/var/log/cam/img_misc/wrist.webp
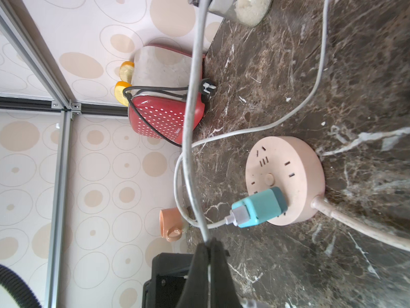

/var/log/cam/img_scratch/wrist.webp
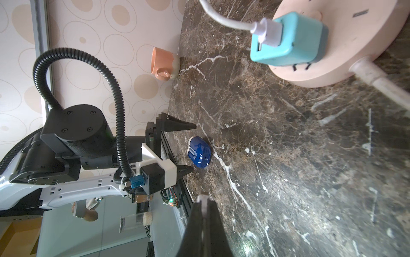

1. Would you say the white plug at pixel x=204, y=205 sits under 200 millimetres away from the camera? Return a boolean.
True
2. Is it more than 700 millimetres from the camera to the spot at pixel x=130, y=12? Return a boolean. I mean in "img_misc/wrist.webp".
False
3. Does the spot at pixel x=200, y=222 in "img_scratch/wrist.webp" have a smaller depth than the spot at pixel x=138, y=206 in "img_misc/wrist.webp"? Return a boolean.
True
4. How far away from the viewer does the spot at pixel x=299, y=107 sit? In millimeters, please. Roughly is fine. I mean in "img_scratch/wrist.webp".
164 millimetres
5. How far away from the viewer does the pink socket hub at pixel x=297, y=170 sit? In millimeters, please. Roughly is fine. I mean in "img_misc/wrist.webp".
174 millimetres
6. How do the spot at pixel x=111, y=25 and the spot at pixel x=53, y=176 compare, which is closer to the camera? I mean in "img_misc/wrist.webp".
The spot at pixel x=111, y=25
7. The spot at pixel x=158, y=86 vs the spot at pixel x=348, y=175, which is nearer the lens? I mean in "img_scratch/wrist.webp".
The spot at pixel x=348, y=175
